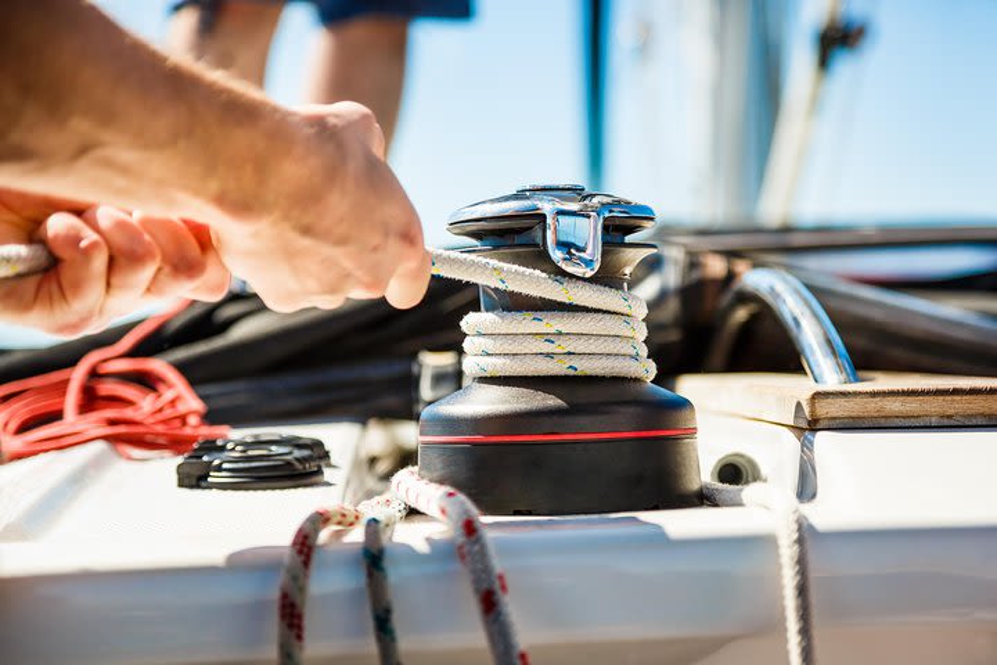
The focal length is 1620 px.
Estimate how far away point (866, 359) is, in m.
1.282
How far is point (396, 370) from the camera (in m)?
1.332
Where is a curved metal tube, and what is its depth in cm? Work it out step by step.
Location: (794, 322)
Opposite edges: (733, 287), (857, 376)
Span in the image = √((857 - 733)² + (376 - 287)²) = 153 px
Real span ≈ 9.5 cm
Depth = focal length · real span / span in the image = 1620 · 9.5 / 153 = 100.6 cm
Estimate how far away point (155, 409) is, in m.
1.134
